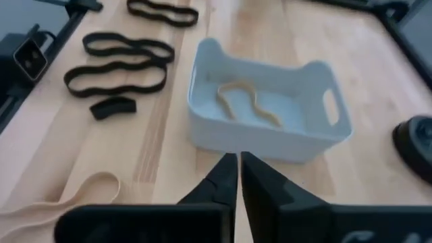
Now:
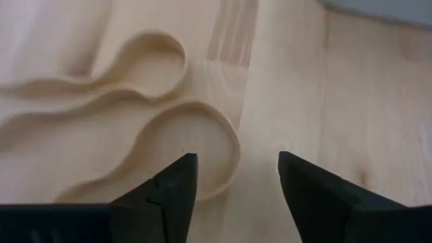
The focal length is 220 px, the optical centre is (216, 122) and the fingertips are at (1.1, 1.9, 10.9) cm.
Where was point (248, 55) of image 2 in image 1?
[155, 176]
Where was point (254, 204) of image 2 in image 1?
out of view
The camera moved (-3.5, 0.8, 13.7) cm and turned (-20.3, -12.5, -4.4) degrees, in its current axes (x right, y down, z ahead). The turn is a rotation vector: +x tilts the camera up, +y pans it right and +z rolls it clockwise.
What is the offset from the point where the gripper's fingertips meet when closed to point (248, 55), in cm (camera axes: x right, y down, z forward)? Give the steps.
Same point in image 1: (155, 176)
Lens distortion: small
With the camera's turn undone = (155, 176) rotated by (20.3, 12.5, 4.4) degrees = (205, 93)
Disparity in x = 205 − 248 = -43 px
Pixels from centre = 205 − 216 = -11 px
Depth = (focal length × move right − pixels from centre × move ahead) ÷ disparity = (220 × (-3.5) − (-11) × 13.7) ÷ (-43) = (-770 − (-150.7)) ÷ (-43) = -619.3 ÷ (-43) = 14.4 cm
Right of the camera = (x − centre x) × depth ÷ focal length = (248 − 216) × 14.4 ÷ 220 = 2.1 cm
Down from the camera = (y − centre y) × depth ÷ focal length = (55 − 122) × 14.4 ÷ 220 = -4.4 cm
Offset = (right, down, depth) − fingertips = (2.1, -4.4, 14.4) − (1.1, 1.9, 10.9) = (1.0, -6.3, 3.5) cm
Between the fingers? no
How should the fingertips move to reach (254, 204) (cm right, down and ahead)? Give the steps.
Same point in image 1: out of view, so can't triangulate
Estimated depth ≈ 11.6 cm
Right of the camera = (x − centre x) × depth ÷ focal length = (254 − 216) × 11.6 ÷ 220 = 2.0 cm
Down from the camera = (y − centre y) × depth ÷ focal length = (204 − 122) × 11.6 ÷ 220 = 4.3 cm
Offset = (right, down, depth) − fingertips = (2.0, 4.3, 11.6) − (1.1, 1.9, 10.9) = (0.9, 2.4, 0.7) cm
Between the fingers? no
